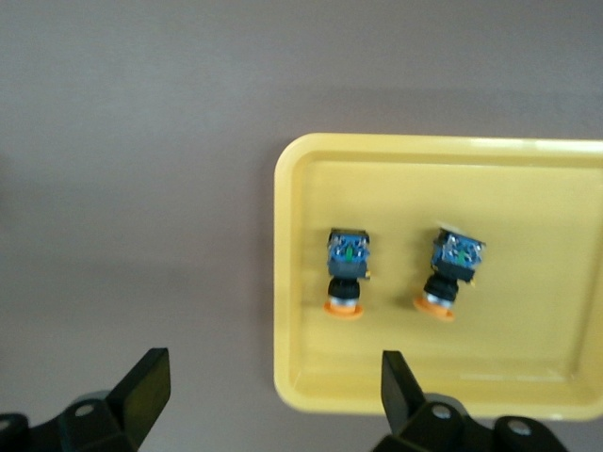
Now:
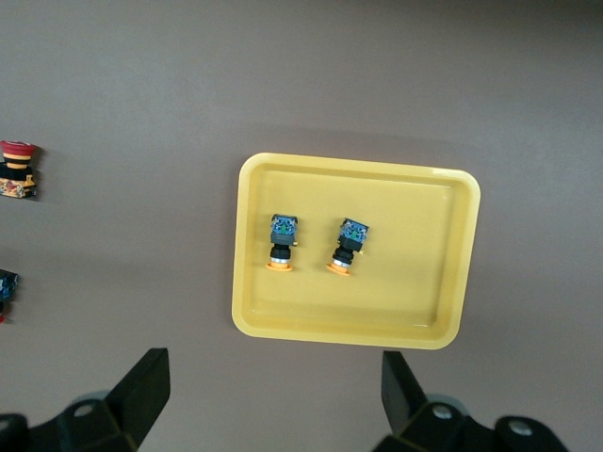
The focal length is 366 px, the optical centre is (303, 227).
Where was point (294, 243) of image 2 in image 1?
[366, 274]
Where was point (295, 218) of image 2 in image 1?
[365, 235]
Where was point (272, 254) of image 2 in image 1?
[332, 292]
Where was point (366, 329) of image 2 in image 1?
[473, 389]
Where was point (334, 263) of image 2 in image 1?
[426, 299]
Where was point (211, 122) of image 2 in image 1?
[224, 90]
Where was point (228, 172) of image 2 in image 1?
[256, 168]
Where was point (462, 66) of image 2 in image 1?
out of view
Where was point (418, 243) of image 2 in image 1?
[555, 260]
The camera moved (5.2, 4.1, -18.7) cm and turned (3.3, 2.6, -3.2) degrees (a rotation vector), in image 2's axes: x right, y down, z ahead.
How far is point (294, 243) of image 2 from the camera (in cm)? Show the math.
Match in image 1: (366, 274)
Lens distortion: small
With the camera's turn undone = (366, 274) rotated by (-3.3, -2.6, 3.2) degrees = (346, 298)
Disparity in y = 298 - 243 = 55 px
Pixels from centre = 298 - 227 = 71 px
Depth = (focal length * move down - pixels from centre * move ahead) / disparity = (366 * 4.1 - 71 * (-18.7)) / 55 = (1500.6 - (-1327.7)) / 55 = 2828.3 / 55 = 51.4 cm
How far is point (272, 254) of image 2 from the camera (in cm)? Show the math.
Match in image 1: (332, 292)
Lens distortion: small
With the camera's turn undone = (332, 292) rotated by (-3.3, -2.6, 3.2) degrees = (311, 315)
Disparity in y = 315 - 254 = 61 px
Pixels from centre = 315 - 227 = 88 px
Depth = (focal length * move down - pixels from centre * move ahead) / disparity = (366 * 4.1 - 88 * (-18.7)) / 61 = (1500.6 - (-1645.6)) / 61 = 3146.2 / 61 = 51.6 cm
